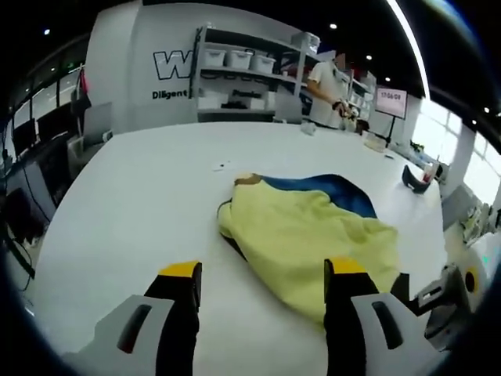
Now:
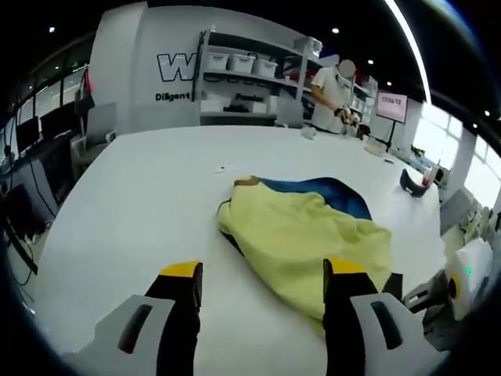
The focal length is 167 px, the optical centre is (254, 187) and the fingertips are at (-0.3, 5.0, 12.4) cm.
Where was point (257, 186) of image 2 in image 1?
[259, 185]
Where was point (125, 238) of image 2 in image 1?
[122, 242]
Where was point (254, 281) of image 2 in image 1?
[256, 285]
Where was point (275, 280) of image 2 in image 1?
[278, 283]
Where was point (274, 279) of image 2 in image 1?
[277, 282]
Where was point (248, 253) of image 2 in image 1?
[251, 258]
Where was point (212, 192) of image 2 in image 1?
[211, 191]
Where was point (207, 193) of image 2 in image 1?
[206, 191]
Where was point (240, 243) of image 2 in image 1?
[243, 247]
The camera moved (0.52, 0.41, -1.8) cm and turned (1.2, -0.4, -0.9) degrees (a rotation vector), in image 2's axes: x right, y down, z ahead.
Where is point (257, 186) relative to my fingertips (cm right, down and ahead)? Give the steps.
In image 1: (259, 185)
Lens distortion: small
Corrected for the turn = (259, 185) rotated by (-1.2, 0.4, 0.9) degrees = (260, 189)
Parallax in x = 260 - 257 = 3 px, too small to triangulate
Depth ≈ 35.5 cm
Right of the camera ≈ 0.8 cm
Down from the camera ≈ -0.2 cm
Offset = (right, down, depth) - fingertips = (0.8, -0.2, 35.5) - (-0.3, 5.0, 12.4) = (1.1, -5.2, 23.1) cm
If I closed now, would that point be between the fingertips? no
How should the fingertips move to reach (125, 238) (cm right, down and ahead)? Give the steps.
In image 1: (122, 242)
Lens distortion: too large to triangulate
Depth ≈ 20.2 cm
Right of the camera ≈ -20.9 cm
Down from the camera ≈ 8.3 cm
Offset = (right, down, depth) - fingertips = (-20.9, 8.3, 20.2) - (-0.3, 5.0, 12.4) = (-20.6, 3.3, 7.8) cm
If I closed now, would that point be between the fingertips? no
